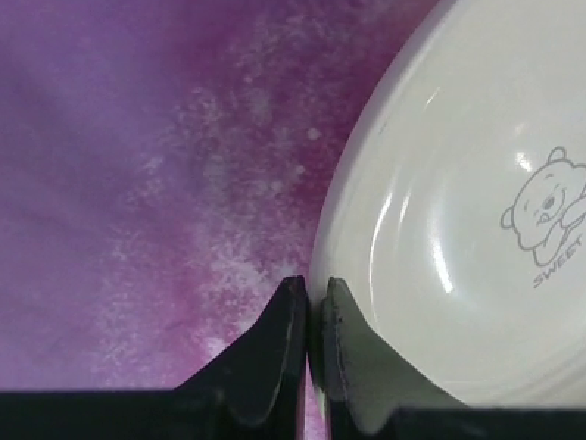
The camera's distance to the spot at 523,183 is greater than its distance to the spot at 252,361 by 3.4 inches.
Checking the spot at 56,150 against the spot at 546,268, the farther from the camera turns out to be the spot at 546,268.
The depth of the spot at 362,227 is 6.2 inches.
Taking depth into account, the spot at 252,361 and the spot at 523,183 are 4.8 inches apart.
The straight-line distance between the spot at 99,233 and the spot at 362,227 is 2.9 inches.
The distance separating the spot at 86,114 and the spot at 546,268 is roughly 6.2 inches.
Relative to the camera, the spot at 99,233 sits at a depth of 6.4 inches.
